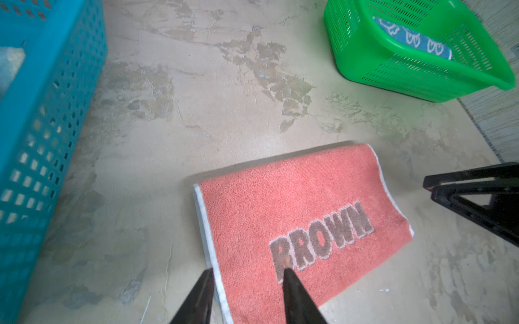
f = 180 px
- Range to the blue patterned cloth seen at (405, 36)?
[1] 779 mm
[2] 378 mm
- 2
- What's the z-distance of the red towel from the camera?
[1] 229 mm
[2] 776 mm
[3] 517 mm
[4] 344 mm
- 1
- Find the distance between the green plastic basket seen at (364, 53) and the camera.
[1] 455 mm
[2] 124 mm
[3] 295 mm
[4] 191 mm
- 3
